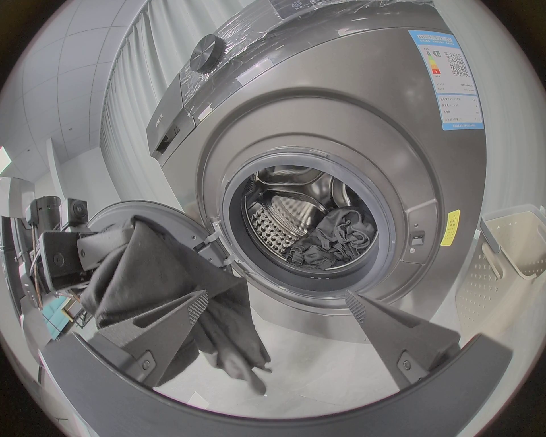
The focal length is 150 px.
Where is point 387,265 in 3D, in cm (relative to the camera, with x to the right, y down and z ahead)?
(18.1, 7.5, 19.4)

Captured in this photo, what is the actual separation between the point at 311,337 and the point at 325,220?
0.457 meters

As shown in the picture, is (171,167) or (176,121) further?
(171,167)

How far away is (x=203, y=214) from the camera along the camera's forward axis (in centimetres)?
34.3

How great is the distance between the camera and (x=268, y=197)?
621 millimetres

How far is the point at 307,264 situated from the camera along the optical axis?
1.284 feet

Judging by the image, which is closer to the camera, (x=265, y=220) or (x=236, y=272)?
(x=236, y=272)

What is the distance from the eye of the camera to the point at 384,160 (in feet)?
0.446

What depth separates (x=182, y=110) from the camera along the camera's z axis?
0.188m

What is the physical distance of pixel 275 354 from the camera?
0.449 m

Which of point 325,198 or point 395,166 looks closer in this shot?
point 395,166

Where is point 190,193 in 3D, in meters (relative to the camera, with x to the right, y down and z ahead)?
(-0.196, -0.058, 0.319)

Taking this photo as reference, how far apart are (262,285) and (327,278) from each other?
0.182 meters

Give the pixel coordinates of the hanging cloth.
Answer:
(148, 268)

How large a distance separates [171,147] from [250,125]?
0.672 ft

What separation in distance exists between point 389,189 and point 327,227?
0.942 ft

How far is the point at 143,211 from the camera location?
253 millimetres

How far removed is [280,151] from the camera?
0.184 meters
